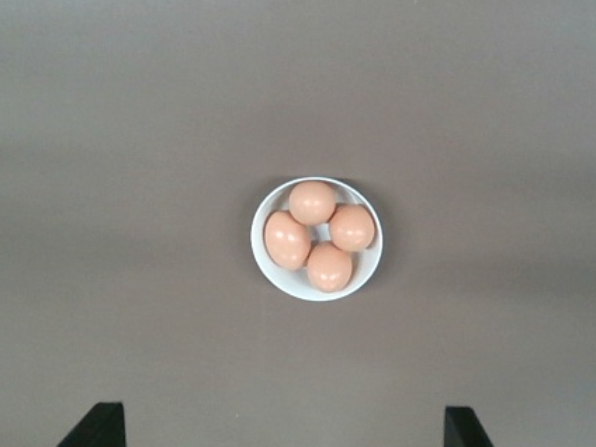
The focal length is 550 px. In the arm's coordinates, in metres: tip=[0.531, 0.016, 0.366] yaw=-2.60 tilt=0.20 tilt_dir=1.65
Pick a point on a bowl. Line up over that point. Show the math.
Bowl: at (271, 277)
Where the gripper would land: (345, 168)
Offset right in the picture ≈ -0.067 m
Offset up in the picture ≈ -0.095 m
Picture right, in the arm's axes = (cos(yaw), sin(yaw)) = (cos(-2.60), sin(-2.60)) = (-0.857, -0.516)
Picture up, in the arm's axes = (-sin(yaw), cos(yaw)) = (0.516, -0.857)
Move = offset right * picture right + offset up * picture up = -0.067 * (-0.857, -0.516) + (-0.095) * (0.516, -0.857) = (0.008, 0.116) m
New position = tip + move = (0.531, 0.016) + (0.008, 0.116) = (0.539, 0.132) m
Length of the move = sqrt(0.008^2 + 0.116^2) = 0.116 m
Already lined up (within 0.02 m)? 0.116 >= 0.02, so no
